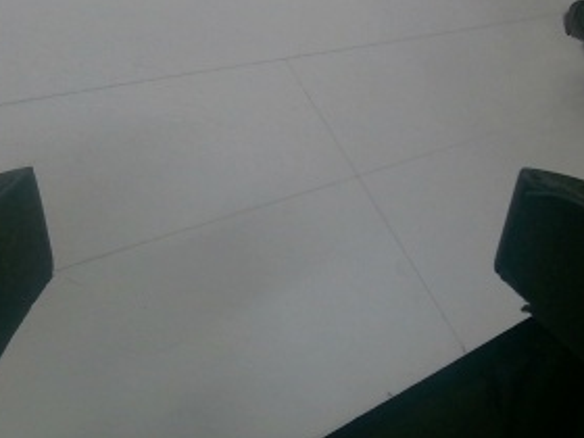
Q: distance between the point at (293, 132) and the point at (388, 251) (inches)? 3.4 inches.
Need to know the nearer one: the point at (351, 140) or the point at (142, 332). The point at (142, 332).
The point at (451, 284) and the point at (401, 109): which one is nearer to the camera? The point at (451, 284).
